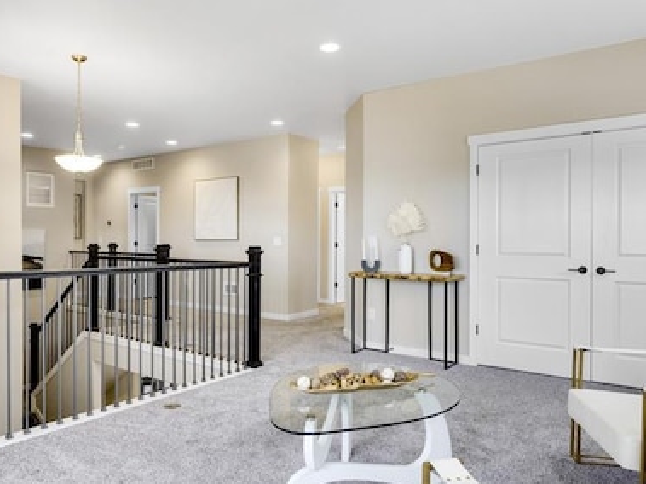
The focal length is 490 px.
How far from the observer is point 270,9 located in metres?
3.26

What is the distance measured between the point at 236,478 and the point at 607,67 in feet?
13.2

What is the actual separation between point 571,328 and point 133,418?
3.50m

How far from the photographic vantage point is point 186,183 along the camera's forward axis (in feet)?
26.2

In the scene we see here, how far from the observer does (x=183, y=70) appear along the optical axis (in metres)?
4.37

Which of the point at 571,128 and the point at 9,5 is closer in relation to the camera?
the point at 9,5

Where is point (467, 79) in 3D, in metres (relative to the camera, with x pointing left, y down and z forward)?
(-1.29, -1.48, 4.65)

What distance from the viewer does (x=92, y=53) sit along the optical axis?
12.9 ft

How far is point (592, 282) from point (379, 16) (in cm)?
268

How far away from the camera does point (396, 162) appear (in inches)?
199

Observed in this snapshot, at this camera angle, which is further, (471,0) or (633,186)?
(633,186)

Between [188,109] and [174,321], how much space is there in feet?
9.40

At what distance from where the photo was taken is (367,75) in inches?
184

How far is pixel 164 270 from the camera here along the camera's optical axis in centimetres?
382

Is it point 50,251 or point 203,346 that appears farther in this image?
point 50,251

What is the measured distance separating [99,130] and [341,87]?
3.68m

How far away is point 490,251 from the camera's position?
457cm

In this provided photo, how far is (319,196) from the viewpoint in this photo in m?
8.31

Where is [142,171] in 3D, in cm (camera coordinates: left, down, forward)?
(325, -126, 852)

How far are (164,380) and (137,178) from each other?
491 cm

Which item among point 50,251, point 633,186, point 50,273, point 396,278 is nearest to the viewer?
point 50,273

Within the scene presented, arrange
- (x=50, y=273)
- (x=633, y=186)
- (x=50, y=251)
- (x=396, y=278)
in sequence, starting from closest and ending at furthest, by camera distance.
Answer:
1. (x=50, y=273)
2. (x=633, y=186)
3. (x=396, y=278)
4. (x=50, y=251)

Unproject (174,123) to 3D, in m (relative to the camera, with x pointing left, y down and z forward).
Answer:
(1.97, -1.55, 6.31)
